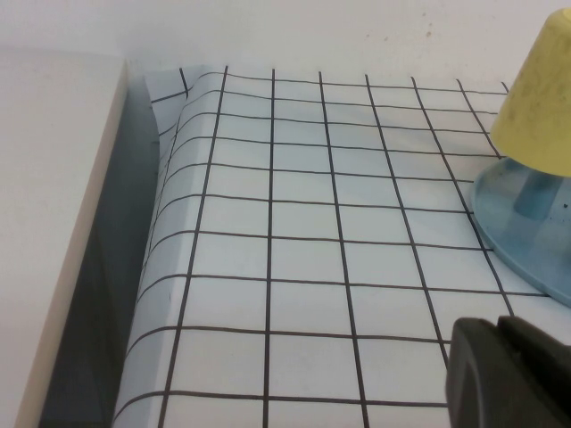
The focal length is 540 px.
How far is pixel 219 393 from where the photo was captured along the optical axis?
10.71 inches

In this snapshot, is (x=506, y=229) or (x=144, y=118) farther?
(x=144, y=118)

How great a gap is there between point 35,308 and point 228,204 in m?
0.144

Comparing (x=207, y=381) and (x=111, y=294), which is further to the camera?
(x=111, y=294)

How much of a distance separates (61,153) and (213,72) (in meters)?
0.196

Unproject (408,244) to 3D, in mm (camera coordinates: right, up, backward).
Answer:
(87, -16, -371)

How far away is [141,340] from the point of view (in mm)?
304

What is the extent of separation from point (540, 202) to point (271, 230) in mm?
211

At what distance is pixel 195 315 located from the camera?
309mm

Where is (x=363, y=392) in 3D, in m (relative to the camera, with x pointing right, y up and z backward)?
(0.042, -0.089, -0.280)

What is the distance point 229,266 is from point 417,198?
0.532 feet

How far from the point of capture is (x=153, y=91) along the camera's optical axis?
568 millimetres

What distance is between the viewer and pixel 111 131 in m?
0.469

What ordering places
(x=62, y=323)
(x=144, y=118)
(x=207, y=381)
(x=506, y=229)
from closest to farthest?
1. (x=207, y=381)
2. (x=62, y=323)
3. (x=506, y=229)
4. (x=144, y=118)

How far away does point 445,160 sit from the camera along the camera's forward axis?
1.511 feet

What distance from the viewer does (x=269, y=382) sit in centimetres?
28.0

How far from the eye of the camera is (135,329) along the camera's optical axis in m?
0.318

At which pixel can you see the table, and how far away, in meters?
[295,232], 0.371 meters
